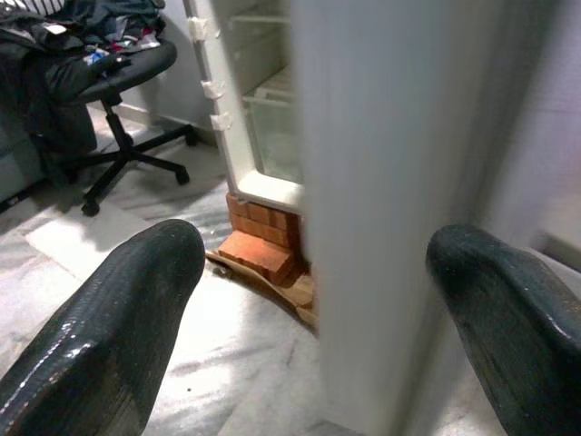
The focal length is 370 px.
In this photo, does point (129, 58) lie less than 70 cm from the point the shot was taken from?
no

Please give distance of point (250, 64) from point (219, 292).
around 57.7 cm

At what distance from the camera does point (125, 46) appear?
around 112.1 cm

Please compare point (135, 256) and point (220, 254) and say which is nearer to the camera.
point (135, 256)

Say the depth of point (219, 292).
around 99.1 cm

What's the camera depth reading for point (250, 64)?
around 84.7 cm

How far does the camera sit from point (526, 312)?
around 6.5 cm

